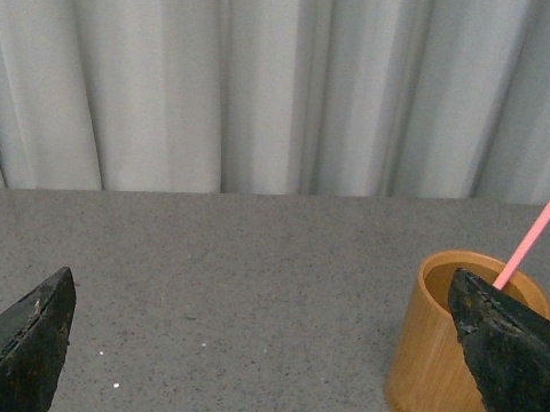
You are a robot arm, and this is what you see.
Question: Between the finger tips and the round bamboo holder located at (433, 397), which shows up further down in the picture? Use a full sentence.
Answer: The round bamboo holder located at (433, 397) is further down in the picture.

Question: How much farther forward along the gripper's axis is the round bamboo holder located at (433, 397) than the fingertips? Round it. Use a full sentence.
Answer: The gripper's remaining advance to be level with the round bamboo holder is 12 centimeters.

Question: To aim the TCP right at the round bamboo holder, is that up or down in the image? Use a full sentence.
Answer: Per the wrist feed, pointing the jaws at the round bamboo holder needs a move down.

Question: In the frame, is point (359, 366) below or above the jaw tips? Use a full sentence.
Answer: In the frame, point (359, 366) is below the jaw tips.

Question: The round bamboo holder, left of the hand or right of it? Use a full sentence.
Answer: From the hand's current position, the round bamboo holder is to the right.

